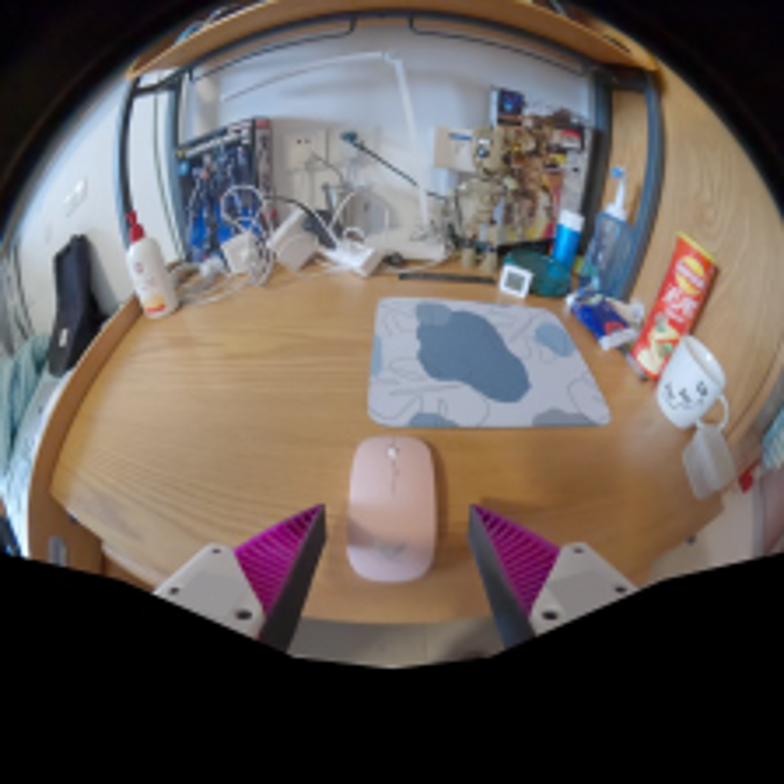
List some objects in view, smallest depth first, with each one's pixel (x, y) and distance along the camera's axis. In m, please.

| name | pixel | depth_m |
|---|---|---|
| pink computer mouse | [393, 519] | 0.191 |
| gray mouse pad | [432, 362] | 0.325 |
| blue snack package | [589, 309] | 0.385 |
| clear plastic bottle | [603, 267] | 0.407 |
| small white digital clock | [516, 281] | 0.420 |
| blue cylindrical bottle | [568, 229] | 0.429 |
| white power adapter | [355, 257] | 0.436 |
| white power adapter | [292, 246] | 0.447 |
| white power adapter | [243, 253] | 0.465 |

